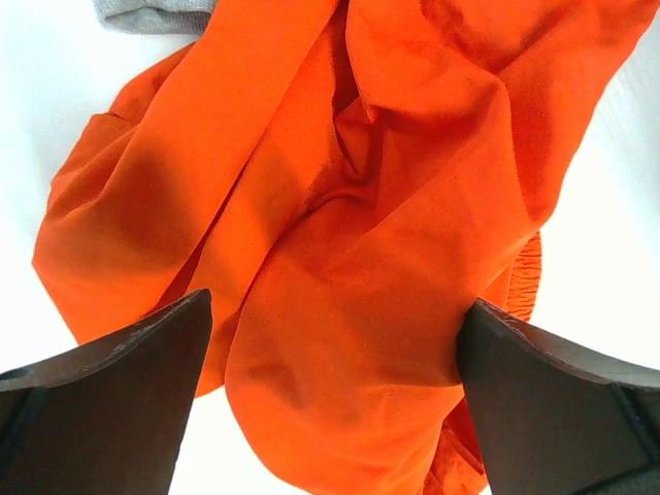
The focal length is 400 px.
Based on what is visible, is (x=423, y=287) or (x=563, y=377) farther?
(x=423, y=287)

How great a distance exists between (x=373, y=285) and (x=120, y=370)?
80 millimetres

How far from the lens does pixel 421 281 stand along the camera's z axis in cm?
13.0

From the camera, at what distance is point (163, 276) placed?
0.519ft

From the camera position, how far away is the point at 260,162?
164 millimetres

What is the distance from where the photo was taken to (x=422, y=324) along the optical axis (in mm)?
131

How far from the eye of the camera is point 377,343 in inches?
5.32

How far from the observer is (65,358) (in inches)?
3.42

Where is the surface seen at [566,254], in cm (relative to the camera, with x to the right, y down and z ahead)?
(15.8, 0.2, 27.1)

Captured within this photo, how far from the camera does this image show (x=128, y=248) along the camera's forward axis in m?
0.153

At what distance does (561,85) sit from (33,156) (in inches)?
10.43

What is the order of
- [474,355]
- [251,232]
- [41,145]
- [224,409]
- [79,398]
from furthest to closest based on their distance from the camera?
[224,409], [41,145], [251,232], [474,355], [79,398]

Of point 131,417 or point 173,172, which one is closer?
point 131,417

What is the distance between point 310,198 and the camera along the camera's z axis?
0.173 metres

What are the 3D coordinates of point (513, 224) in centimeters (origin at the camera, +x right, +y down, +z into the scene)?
(5.5, -0.8, 12.4)
